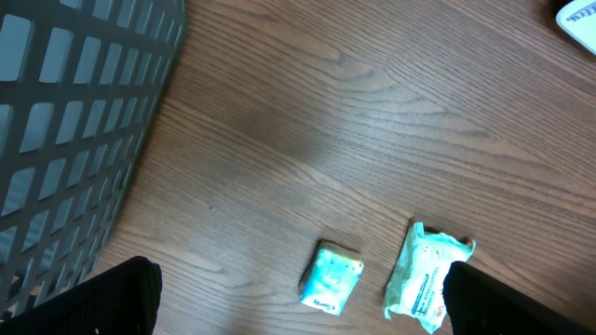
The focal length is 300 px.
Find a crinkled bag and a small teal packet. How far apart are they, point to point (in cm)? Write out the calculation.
Crinkled bag: at (431, 250), depth ~ 33.5 cm
Small teal packet: at (333, 271), depth ~ 33.7 cm
Offset in the image plane ~ 11.1 cm
Depth offset = 33.7 - 33.5 = 0.2 cm
Distance = sqrt(offset in the image plane**2 + depth offset**2) = sqrt(11.1**2 + 0.2**2) = 11.1 cm
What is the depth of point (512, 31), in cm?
30.4
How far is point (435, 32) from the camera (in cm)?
30.6
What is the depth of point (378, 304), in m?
0.378
